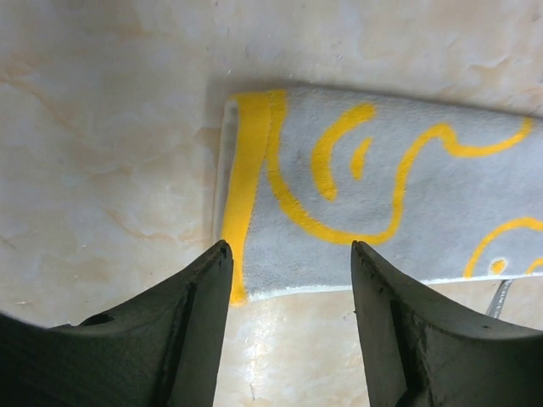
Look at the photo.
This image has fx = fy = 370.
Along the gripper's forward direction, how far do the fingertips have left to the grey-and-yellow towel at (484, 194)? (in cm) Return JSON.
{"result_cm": 7.8}

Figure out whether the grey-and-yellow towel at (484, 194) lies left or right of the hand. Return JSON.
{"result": "right"}

